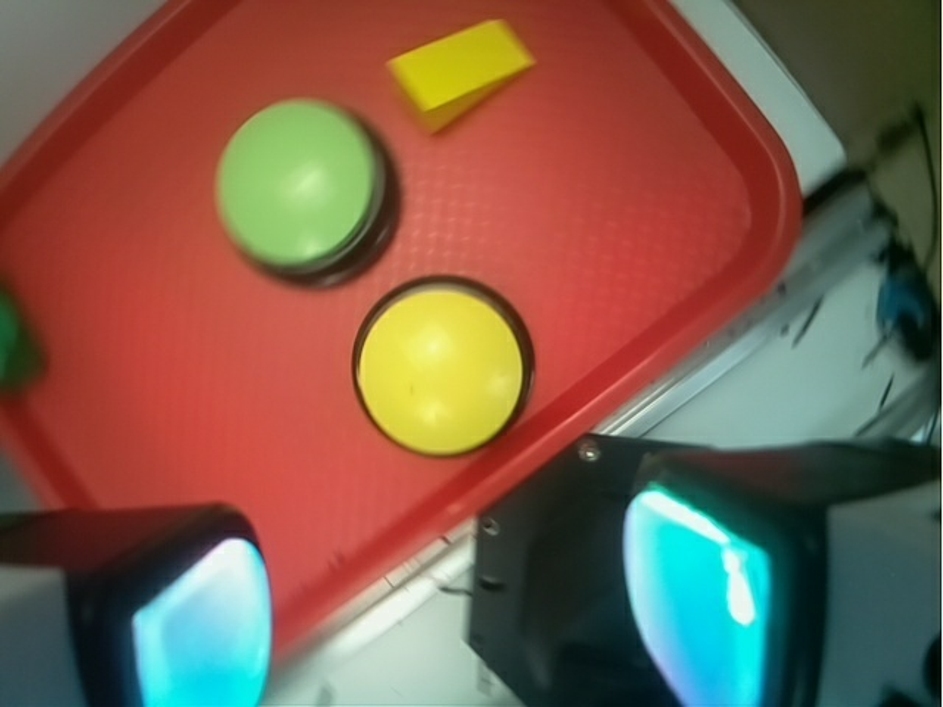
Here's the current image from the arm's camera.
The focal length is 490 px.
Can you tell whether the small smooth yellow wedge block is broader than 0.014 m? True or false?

True.

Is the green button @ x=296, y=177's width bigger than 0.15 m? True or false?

False.

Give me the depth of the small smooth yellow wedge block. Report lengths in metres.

0.225 m.

